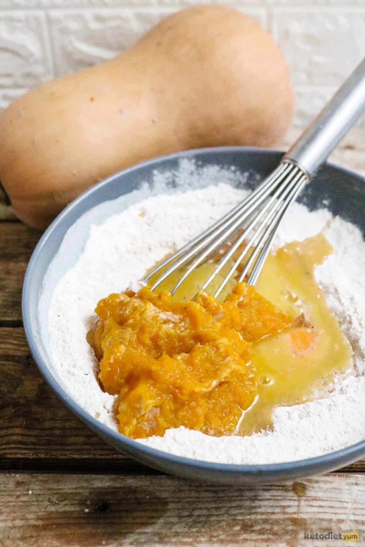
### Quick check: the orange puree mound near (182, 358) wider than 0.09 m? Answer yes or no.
Yes

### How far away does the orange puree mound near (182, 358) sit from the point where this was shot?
Around 485 mm

